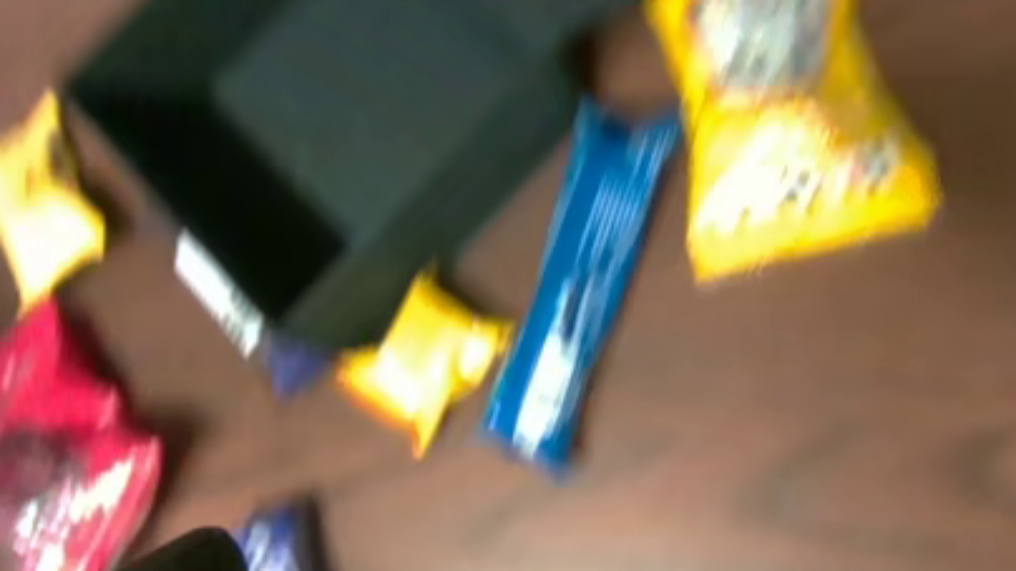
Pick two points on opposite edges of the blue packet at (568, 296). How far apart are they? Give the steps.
Actual span ≈ 16.4 cm
Endpoints: (515, 453), (627, 128)
Span in pixels = √((627 − 515)² + (453 − 128)²) = 344 px
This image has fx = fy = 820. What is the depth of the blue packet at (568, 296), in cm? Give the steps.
Distance from the camera = focal length × actual span ÷ span in pixels = 820 × 16.4 ÷ 344 = 39.1 cm
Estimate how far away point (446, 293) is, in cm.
42.9
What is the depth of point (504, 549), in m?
0.399
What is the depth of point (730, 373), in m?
0.393
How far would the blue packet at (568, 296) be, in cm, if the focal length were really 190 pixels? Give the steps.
Distance from the camera = focal length × actual span ÷ span in pixels = 190 × 16.4 ÷ 344 = 9.1 cm
